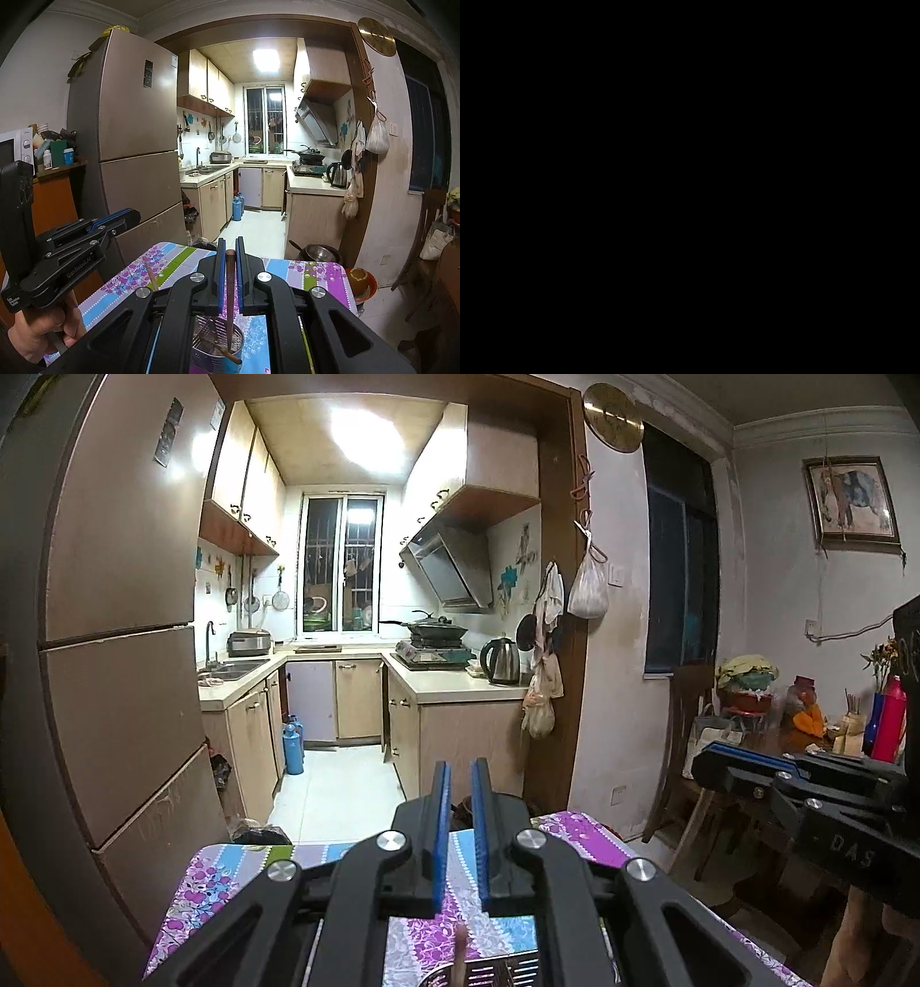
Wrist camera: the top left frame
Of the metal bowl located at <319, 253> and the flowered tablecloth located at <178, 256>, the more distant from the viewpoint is the metal bowl.
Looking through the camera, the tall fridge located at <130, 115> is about 686 mm away.
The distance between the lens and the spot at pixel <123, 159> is 701 mm.
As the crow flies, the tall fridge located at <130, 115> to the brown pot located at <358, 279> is 1619 mm.
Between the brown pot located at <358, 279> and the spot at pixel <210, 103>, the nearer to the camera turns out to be the brown pot located at <358, 279>.
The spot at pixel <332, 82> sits 990 mm from the camera.
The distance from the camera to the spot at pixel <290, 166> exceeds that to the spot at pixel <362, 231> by 1431 mm.
